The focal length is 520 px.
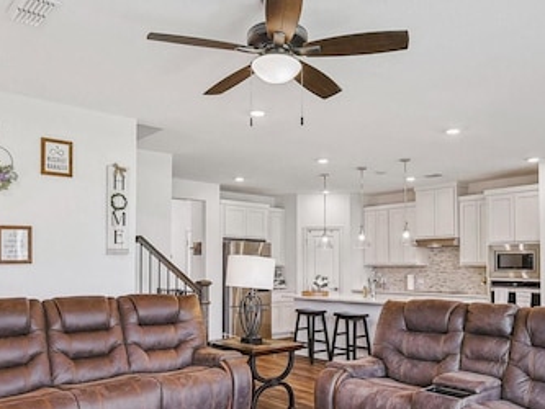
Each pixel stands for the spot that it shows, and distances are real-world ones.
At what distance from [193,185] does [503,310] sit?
5.15 meters

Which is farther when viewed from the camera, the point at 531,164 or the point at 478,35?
the point at 531,164

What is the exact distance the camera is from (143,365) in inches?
151

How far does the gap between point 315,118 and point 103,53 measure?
203cm

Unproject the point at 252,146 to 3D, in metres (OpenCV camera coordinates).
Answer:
(-0.22, -0.63, 5.81)

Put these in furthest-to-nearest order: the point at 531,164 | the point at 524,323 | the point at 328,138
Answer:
the point at 531,164 → the point at 328,138 → the point at 524,323

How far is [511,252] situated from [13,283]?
6201 millimetres

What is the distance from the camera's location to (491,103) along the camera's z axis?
4.31 m

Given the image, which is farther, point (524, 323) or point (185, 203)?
point (185, 203)

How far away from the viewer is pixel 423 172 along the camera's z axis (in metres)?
7.33

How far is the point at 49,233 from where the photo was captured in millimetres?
4234

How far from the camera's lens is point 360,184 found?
8334 millimetres

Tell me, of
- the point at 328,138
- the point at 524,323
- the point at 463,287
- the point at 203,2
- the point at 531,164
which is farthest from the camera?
the point at 463,287

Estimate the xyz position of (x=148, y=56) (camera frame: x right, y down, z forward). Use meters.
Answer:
(-0.79, -0.94, 3.38)

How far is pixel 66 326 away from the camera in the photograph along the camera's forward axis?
370cm

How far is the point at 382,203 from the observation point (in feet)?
30.2

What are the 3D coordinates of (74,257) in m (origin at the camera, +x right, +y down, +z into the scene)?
(-1.68, 0.46, 4.35)

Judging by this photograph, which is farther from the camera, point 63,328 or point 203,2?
point 63,328

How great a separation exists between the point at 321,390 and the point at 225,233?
16.4 feet

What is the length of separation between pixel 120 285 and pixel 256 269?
1304 mm

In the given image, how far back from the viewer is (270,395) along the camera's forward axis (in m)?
5.08

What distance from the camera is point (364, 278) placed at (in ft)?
29.9

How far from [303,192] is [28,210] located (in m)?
5.67
